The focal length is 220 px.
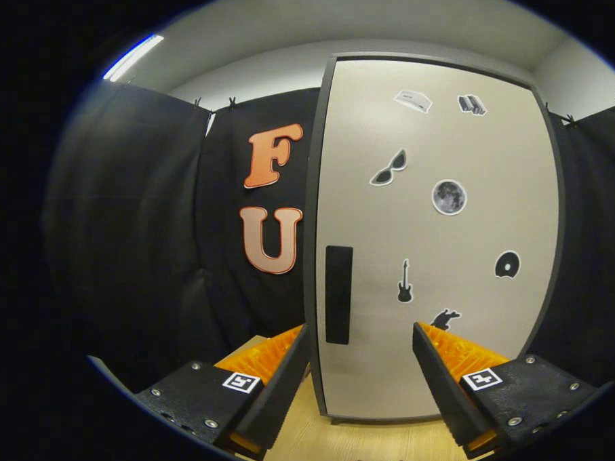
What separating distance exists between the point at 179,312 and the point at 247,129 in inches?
39.38

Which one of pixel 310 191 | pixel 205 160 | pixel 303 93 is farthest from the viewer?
pixel 205 160

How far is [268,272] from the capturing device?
887 millimetres

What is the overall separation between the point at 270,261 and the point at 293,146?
530 millimetres

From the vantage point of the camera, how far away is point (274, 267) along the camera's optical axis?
0.869 m

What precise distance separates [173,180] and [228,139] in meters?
0.344

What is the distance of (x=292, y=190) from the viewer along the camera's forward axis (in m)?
0.830

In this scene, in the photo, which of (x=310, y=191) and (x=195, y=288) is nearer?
(x=310, y=191)

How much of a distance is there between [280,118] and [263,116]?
105mm

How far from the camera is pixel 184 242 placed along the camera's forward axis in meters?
0.926

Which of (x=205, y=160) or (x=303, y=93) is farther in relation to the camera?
(x=205, y=160)

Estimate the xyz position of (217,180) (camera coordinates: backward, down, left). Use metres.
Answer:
(-0.970, -0.263, 0.433)

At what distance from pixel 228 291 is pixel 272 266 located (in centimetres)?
30.3

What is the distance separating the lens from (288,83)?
3.031ft

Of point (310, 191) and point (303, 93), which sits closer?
point (310, 191)

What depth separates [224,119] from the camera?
0.991 m

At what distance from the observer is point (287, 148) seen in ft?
2.762

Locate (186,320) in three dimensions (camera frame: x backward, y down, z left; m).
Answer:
(-0.843, 0.455, 0.592)

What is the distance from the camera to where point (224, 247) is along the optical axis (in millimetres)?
968

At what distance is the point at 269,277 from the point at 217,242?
31.7 cm

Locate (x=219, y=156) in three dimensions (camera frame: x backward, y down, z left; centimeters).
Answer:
(-97.5, -40.1, 44.9)

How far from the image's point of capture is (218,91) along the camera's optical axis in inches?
42.96

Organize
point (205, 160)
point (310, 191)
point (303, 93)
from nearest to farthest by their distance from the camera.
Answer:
point (310, 191) < point (303, 93) < point (205, 160)
